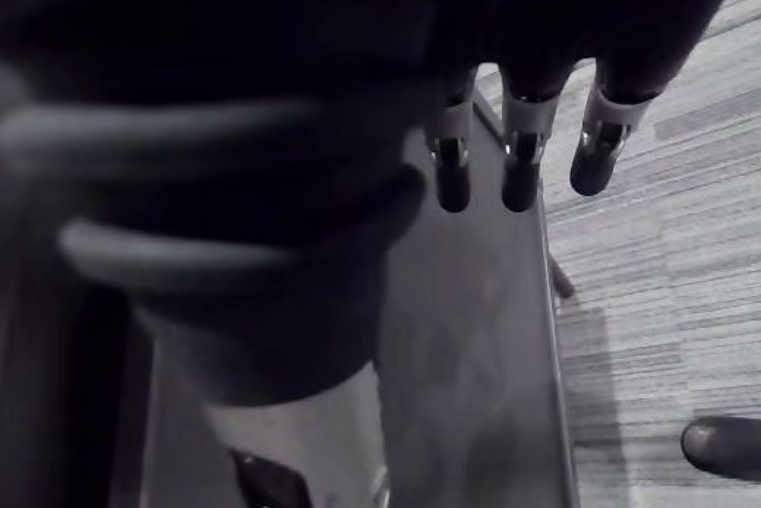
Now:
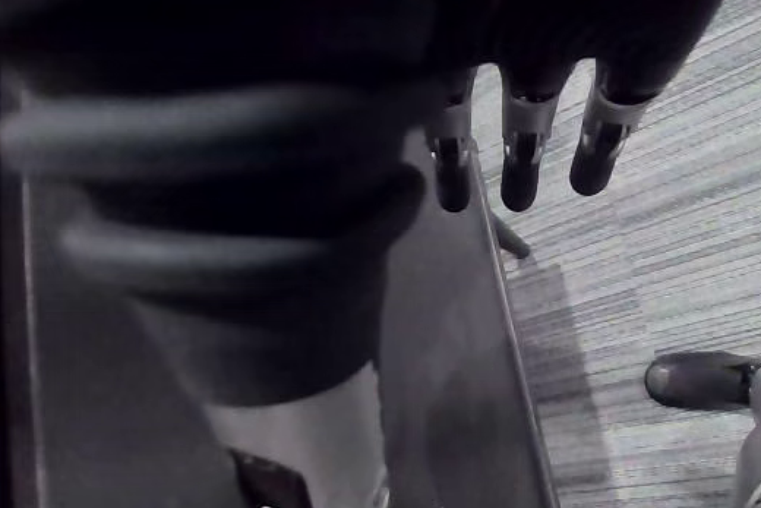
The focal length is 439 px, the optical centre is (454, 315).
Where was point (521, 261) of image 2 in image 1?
[564, 300]
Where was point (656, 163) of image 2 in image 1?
[713, 221]
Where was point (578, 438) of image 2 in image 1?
[603, 490]
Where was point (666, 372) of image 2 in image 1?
[705, 434]
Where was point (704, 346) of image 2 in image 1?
[747, 412]
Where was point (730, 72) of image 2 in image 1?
out of view
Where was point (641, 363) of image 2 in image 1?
[678, 421]
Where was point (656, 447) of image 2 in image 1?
out of view
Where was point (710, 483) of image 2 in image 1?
out of view
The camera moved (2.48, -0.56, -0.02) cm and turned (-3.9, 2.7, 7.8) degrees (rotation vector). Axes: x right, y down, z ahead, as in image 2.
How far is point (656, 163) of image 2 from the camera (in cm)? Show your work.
Match in image 1: (713, 221)
Lens distortion: small
Without the rotation = (713, 221) rotated by (3.9, -2.7, -7.8) degrees = (674, 159)
Parallax in x = 674 - 656 = 18 px
Pixels from centre = 674 - 454 = 220 px
Depth = (focal length × move right - pixels from centre × move ahead) / parallax = (439 × 2.48 - 220 × (-0.02)) / 18 = (1088.72 - (-4.4)) / 18 = 1093.12 / 18 = 60.7 cm
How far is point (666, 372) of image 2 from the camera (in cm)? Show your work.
Match in image 1: (705, 434)
Lens distortion: small
Without the rotation = (705, 434) rotated by (3.9, -2.7, -7.8) degrees = (686, 368)
Parallax in x = 686 - 666 = 20 px
Pixels from centre = 686 - 454 = 232 px
Depth = (focal length × move right - pixels from centre × move ahead) / parallax = (439 × 2.48 - 232 × (-0.02)) / 20 = (1088.72 - (-4.64)) / 20 = 1093.36 / 20 = 54.7 cm
